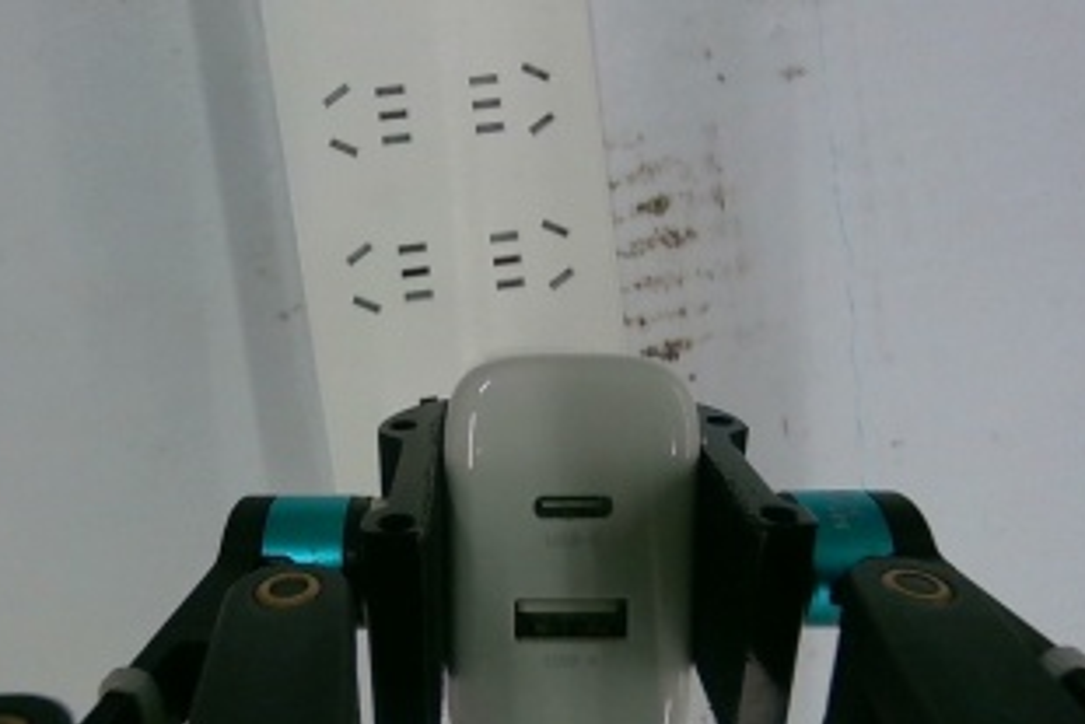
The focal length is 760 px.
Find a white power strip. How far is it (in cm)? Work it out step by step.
Position in the image: (435, 99)
Edge pixels: (299, 248), (607, 206)
Size in pixels = √((607 − 299)² + (248 − 206)²) = 311 px
Physical size ≈ 8.4 cm
Depth = focal length × physical size ÷ size in pixels = 760 × 8.4 ÷ 311 = 20.5 cm
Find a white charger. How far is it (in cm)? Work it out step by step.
Position in the image: (572, 428)
Edge pixels: (453, 564), (687, 564)
Size in pixels = 687 − 453 = 234 px
Physical size ≈ 2.9 cm
Depth = focal length × physical size ÷ size in pixels = 760 × 2.9 ÷ 234 = 9.4 cm
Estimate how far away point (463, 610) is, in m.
0.094
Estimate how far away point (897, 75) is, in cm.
23.8
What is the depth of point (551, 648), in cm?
9.3
